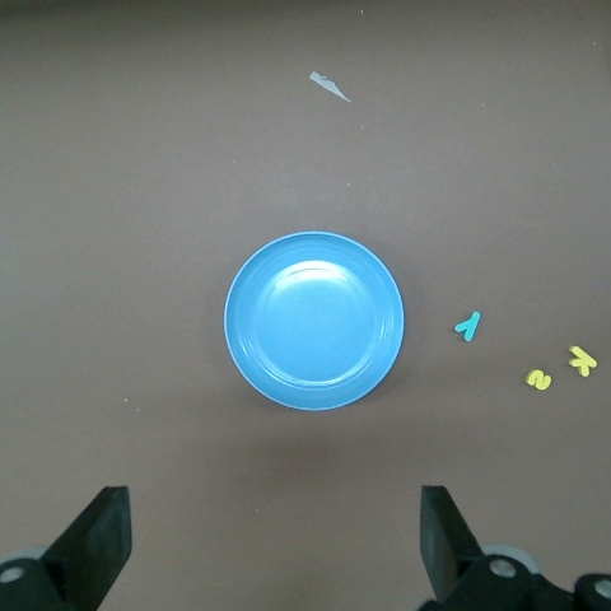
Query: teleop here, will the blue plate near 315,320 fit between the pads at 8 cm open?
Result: no
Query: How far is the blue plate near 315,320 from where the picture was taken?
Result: Close to 55.9 cm.
